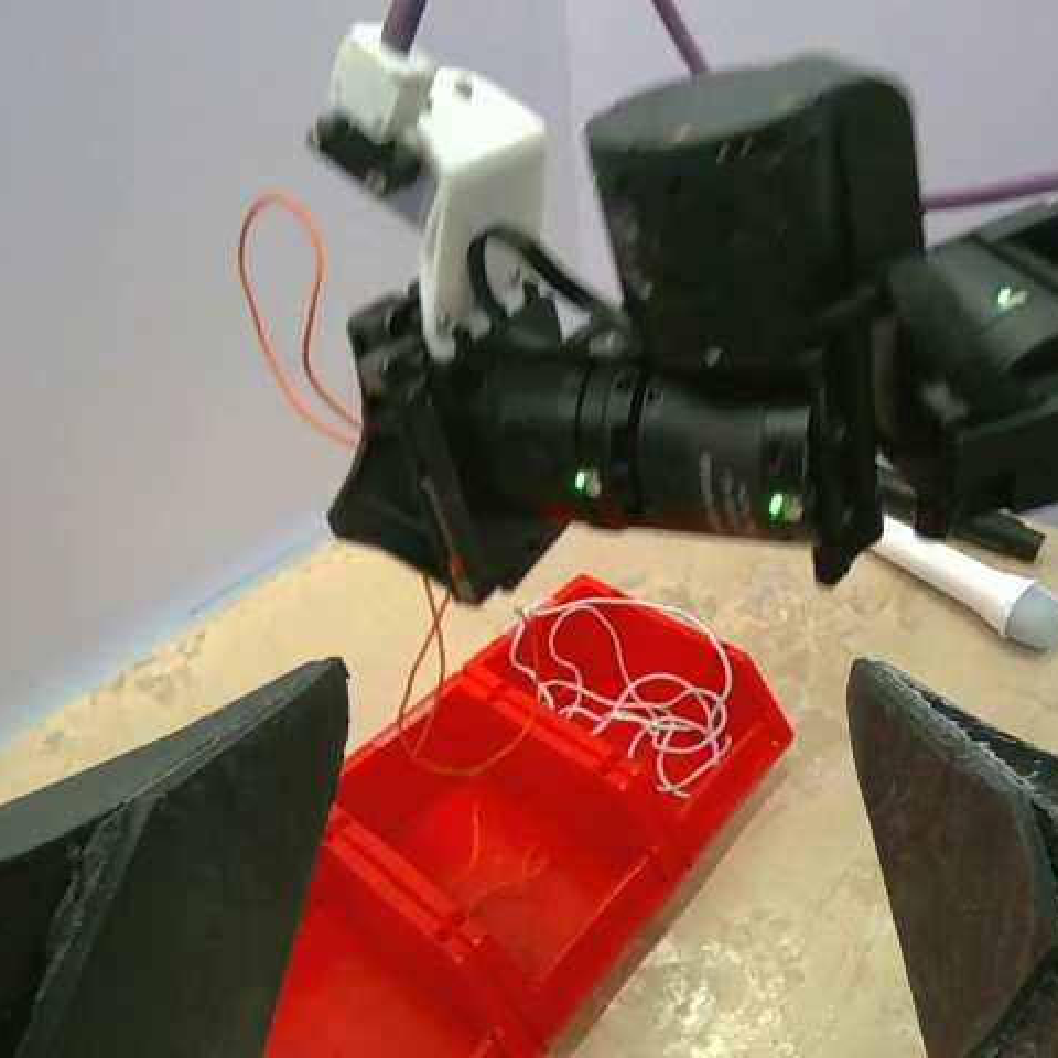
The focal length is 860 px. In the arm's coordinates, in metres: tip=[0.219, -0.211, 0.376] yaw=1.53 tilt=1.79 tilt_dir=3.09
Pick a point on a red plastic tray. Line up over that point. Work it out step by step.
Red plastic tray: pixel (576, 827)
Going straight down, the gripper lands: below the picture
Error right in the picture ≈ -0.039 m
Error up in the picture ≈ 0.213 m
Picture right, in the arm's axes = (cos(yaw), sin(yaw)) = (cos(1.53), sin(1.53)) = (0.041, 0.999)
Picture up, in the arm's axes = (-sin(yaw), cos(yaw)) = (-0.999, 0.041)
Move = error right * picture right + error up * picture up = -0.039 * (0.041, 0.999) + 0.213 * (-0.999, 0.041) = (-0.214, -0.030) m
New position = tip + move = (0.219, -0.211) + (-0.214, -0.030) = (0.005, -0.241) m
Distance to move = sqrt((-0.214)^2 + (-0.030)^2) = 0.216 m
Lined up before moving (within 0.02 m)? 0.216 >= 0.02, so no
